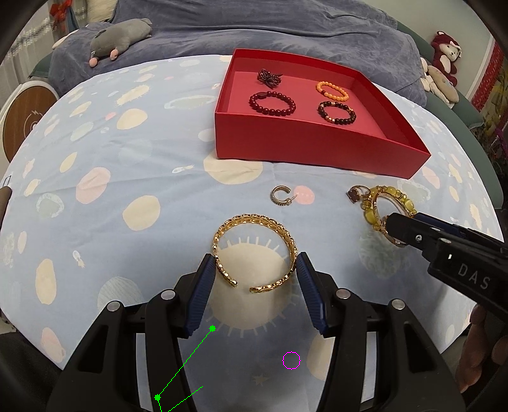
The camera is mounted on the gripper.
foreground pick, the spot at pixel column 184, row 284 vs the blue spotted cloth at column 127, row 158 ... The spot at pixel column 184, row 284
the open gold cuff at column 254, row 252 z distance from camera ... 5 inches
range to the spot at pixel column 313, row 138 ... 6 inches
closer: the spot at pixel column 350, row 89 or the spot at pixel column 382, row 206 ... The spot at pixel column 382, row 206
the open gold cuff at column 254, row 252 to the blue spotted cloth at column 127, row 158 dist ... 6 inches
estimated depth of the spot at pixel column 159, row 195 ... 6 inches
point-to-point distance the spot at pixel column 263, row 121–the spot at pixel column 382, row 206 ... 6 inches
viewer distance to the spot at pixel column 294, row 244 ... 5 inches
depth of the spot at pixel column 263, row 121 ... 6 inches
